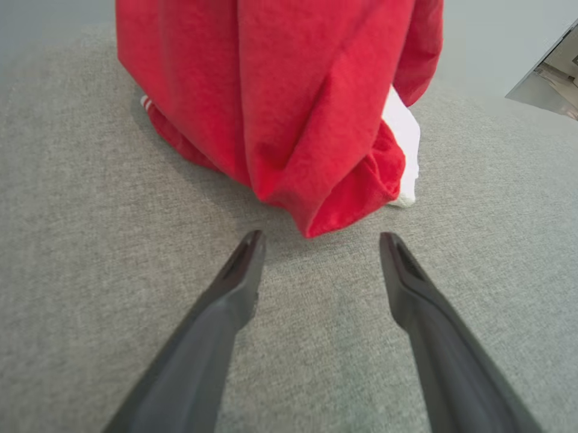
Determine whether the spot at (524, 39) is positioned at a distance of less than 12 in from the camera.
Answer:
no
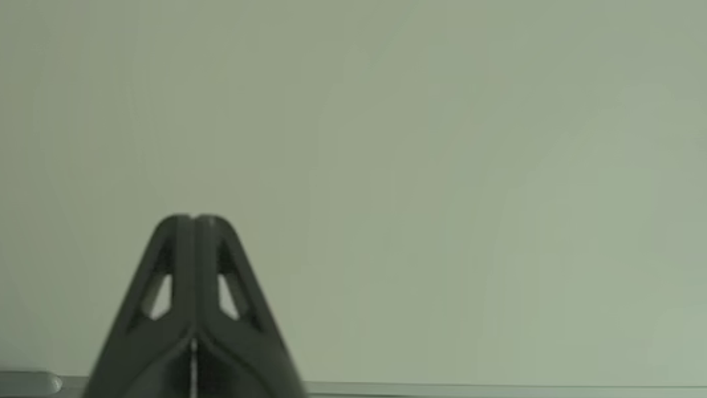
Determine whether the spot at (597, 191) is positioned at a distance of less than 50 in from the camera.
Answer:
yes
